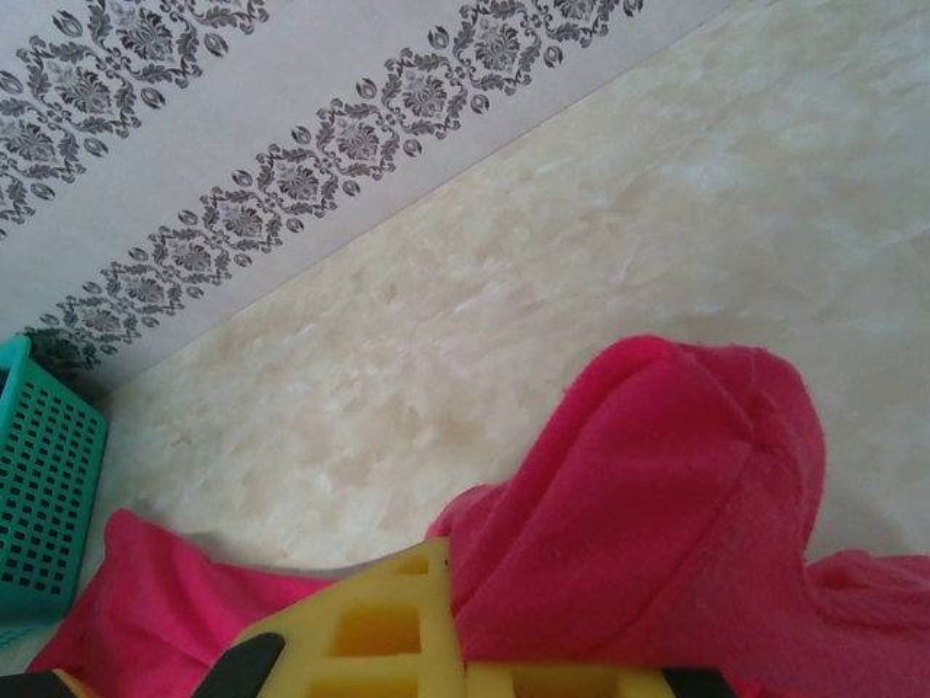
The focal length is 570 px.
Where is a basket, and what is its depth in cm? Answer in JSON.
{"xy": [37, 496], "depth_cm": 45.1}
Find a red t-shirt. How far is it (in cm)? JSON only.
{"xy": [654, 496], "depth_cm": 6.4}
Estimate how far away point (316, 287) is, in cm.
48.7
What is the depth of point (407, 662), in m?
0.059
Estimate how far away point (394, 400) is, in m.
0.380
